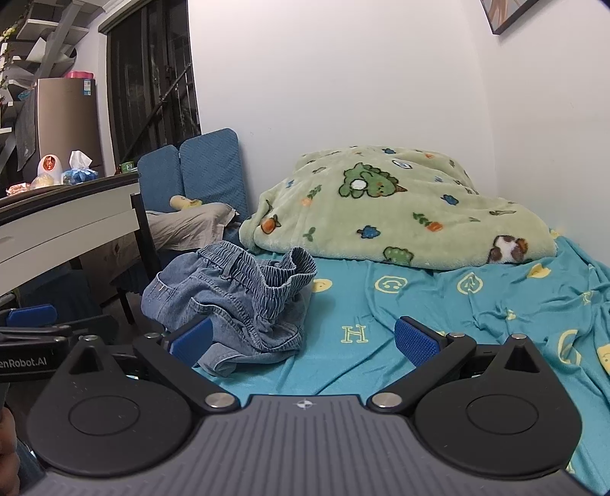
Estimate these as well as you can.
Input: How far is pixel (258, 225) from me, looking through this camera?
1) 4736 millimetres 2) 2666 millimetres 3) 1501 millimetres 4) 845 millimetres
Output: 4
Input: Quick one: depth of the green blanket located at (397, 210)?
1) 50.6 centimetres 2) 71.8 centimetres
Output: 2
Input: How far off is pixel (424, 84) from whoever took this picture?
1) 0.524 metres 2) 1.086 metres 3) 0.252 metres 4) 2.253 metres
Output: 2
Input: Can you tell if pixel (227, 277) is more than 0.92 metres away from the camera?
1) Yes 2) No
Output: 2
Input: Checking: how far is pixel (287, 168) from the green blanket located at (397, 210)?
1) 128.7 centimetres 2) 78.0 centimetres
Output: 2
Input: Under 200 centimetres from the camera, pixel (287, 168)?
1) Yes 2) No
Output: 1
